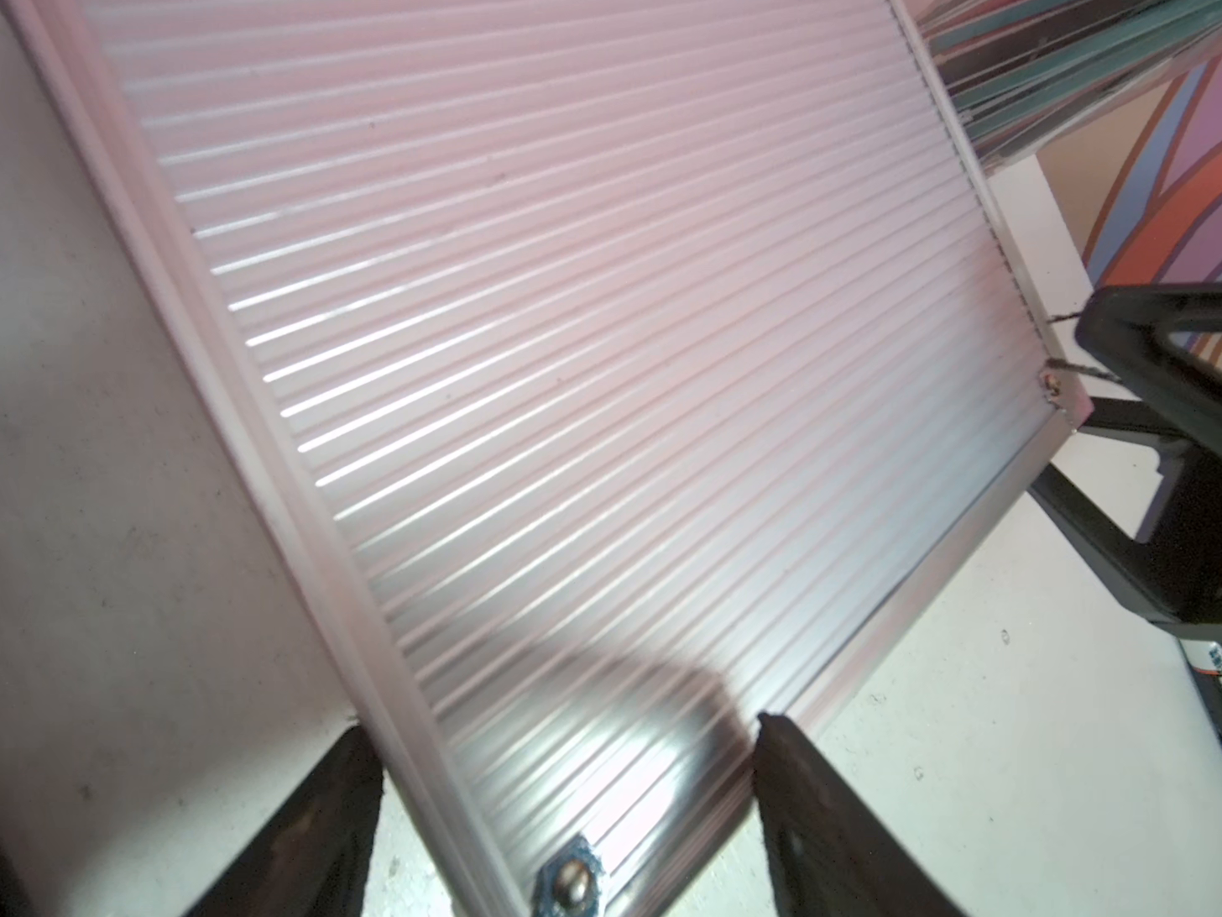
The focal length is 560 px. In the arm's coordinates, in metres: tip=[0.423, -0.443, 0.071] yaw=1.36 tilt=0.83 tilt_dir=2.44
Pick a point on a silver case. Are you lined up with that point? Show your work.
Silver case: pixel (577, 337)
Spot straight below the gripper: (558, 756)
Error right in the picture ≈ -0.005 m (measured parallel to the ground, though from here the point appears right of the landing spot)
Error up in the picture ≈ 0.063 m
Picture right, in the arm's axes = (cos(yaw), sin(yaw)) = (cos(1.36), sin(1.36)) = (0.209, 0.978)
Picture up, in the arm's axes = (-sin(yaw), cos(yaw)) = (-0.978, 0.209)
Move = error right * picture right + error up * picture up = -0.005 * (0.209, 0.978) + 0.063 * (-0.978, 0.209) = (-0.063, 0.008) m
Goal = tip + move = (0.423, -0.443) + (-0.063, 0.008) = (0.360, -0.435) m
Length of the move = sqrt((-0.063)^2 + 0.008^2) = 0.064 m
Lined up (within 0.02 m)? 0.064 >= 0.02, so no
